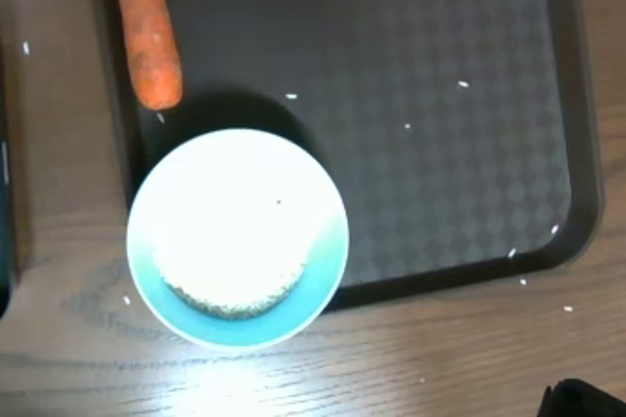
Prompt: On screen, is the white bowl at (241, 177) positioned down or up compared with the carrot?
Response: Down

Prompt: Does the carrot lie to the right of the claw here? Return a boolean.
Response: False

Prompt: Should the robot shift its gripper right or left to close the space between the gripper and the white bowl at (241, 177)?
Response: Left

Prompt: Would moving the gripper ahead by 40 cm carry its fingertips past the white bowl at (241, 177)? Return a boolean.
Response: True

